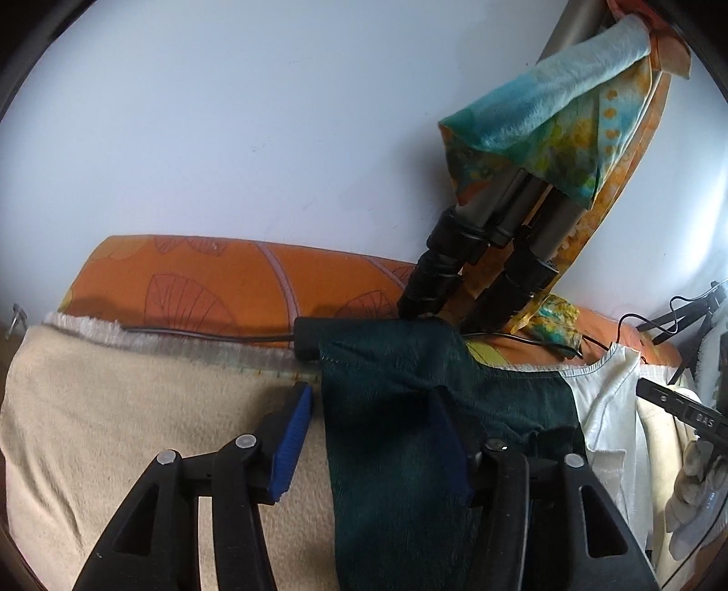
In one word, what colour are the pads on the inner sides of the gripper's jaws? Blue
How do the spot at (x=227, y=282) and the spot at (x=457, y=233) compare, which is closer to the camera? The spot at (x=457, y=233)
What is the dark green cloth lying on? The dark green cloth is lying on a beige, fuzzy blanket or towel.
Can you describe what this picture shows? A black gripper with two jaws faces a beige blanket and a dark green cloth, with orange patterned fabric, black poles draped with a colourful cloth and a pale wall behind them.
Estimate the camera's range to the spot at pixel (x=457, y=295). (in cm) ~18.3cm
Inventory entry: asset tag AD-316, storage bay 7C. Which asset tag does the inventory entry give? The asset tag in the entry is AD-316.
I'd like to know the distance between the spot at pixel (x=284, y=386) and the spot at (x=227, y=282). (in cm) ~7.7cm
